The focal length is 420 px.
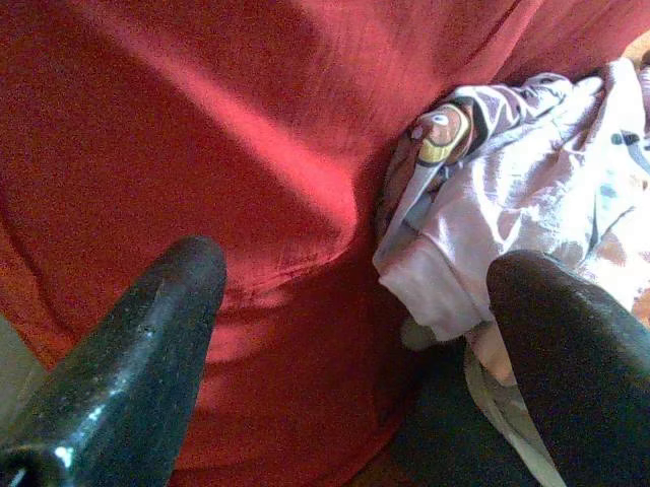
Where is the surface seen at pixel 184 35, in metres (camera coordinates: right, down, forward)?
(-0.039, -0.058, 0.112)

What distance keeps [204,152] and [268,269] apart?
0.10 m

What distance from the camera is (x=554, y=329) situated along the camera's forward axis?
75mm

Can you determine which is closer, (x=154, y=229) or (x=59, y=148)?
(x=59, y=148)

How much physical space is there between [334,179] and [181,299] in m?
0.16

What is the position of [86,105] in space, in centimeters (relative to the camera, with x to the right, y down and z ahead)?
(-6.8, -4.0, 11.6)

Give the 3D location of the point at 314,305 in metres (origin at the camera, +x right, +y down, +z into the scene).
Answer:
(-0.008, 0.046, 0.306)

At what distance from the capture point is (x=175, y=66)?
4.59 inches

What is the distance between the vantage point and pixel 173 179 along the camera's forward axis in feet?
0.49

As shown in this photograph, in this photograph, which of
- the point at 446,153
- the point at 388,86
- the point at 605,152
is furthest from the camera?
the point at 605,152

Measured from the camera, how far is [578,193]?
0.930ft

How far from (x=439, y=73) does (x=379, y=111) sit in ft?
0.19

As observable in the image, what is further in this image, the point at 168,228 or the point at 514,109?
the point at 514,109

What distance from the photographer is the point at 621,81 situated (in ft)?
1.30

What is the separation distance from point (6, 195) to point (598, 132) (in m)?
0.38

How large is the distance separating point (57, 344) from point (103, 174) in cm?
11.3

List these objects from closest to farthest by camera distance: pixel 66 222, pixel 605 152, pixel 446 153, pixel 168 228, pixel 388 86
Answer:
pixel 66 222 → pixel 168 228 → pixel 388 86 → pixel 446 153 → pixel 605 152

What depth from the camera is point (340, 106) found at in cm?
18.4

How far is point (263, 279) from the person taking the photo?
0.788 ft

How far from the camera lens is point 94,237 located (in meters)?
0.16

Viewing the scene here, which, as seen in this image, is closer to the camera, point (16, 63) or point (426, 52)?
point (16, 63)

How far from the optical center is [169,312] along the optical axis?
0.07 meters

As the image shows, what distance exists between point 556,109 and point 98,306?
36.7 cm
